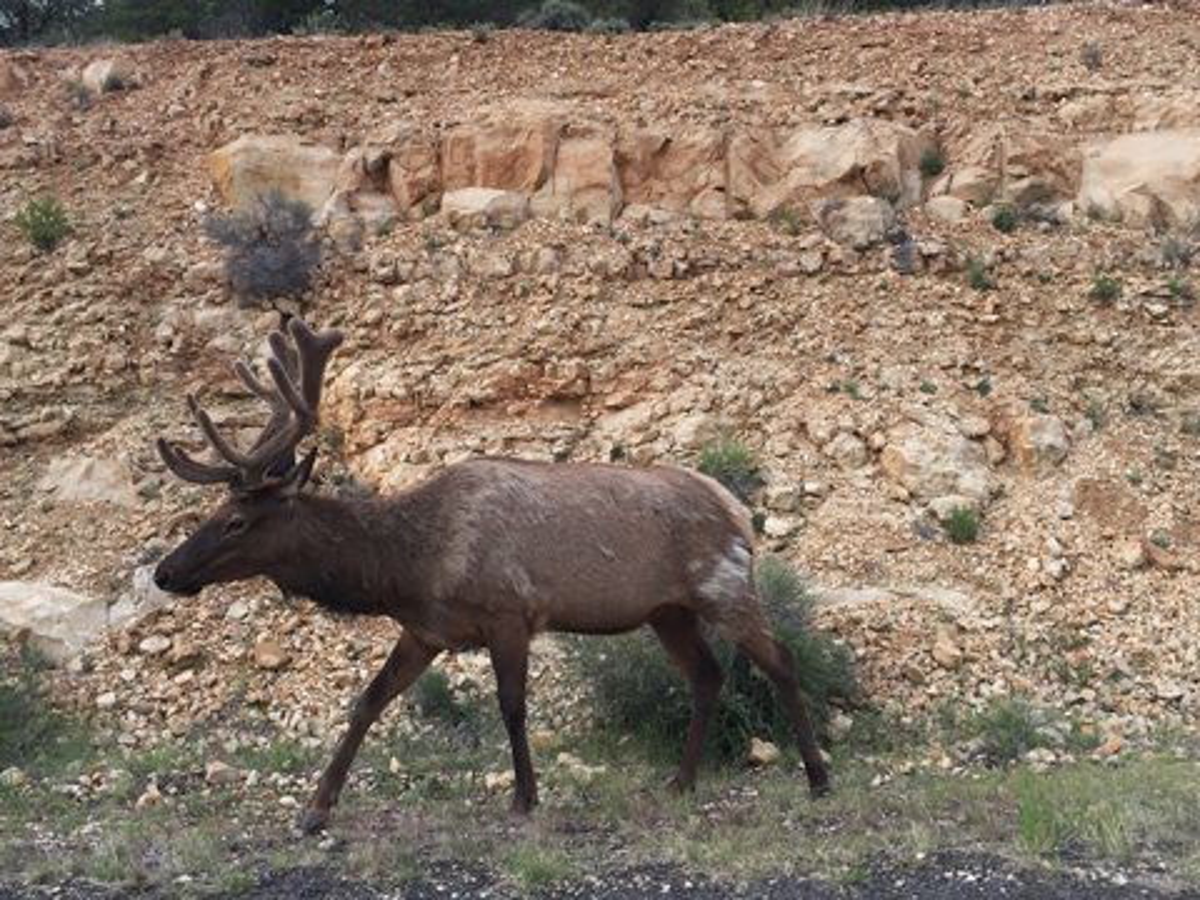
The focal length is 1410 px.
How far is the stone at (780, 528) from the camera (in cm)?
1189.1
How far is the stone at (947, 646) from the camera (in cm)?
1029.7
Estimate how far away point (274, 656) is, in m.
10.711
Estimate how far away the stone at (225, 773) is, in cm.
893.8
